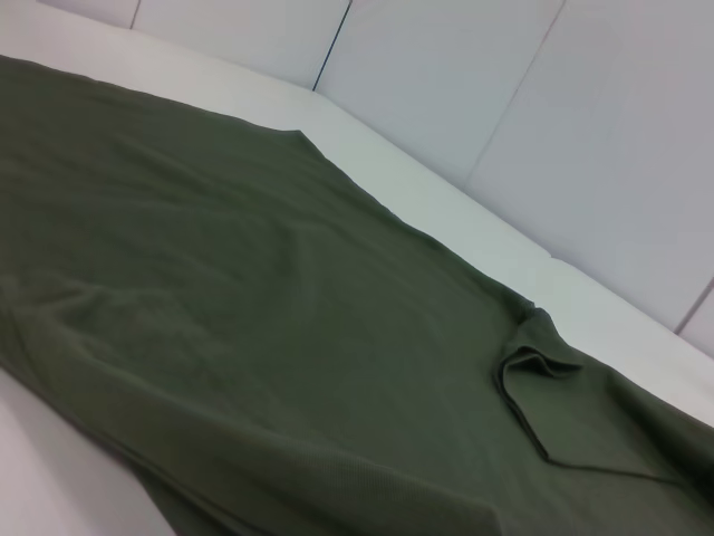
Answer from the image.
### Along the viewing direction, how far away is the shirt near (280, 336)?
39.7 cm, roughly.

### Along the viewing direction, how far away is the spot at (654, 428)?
51.0 cm, roughly.

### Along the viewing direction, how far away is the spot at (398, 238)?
67.7 cm, roughly.

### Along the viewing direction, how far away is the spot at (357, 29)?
123.3 cm, roughly.

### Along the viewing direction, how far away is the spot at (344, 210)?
68.2 cm, roughly.

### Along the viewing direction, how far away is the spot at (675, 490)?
44.9 cm, roughly.

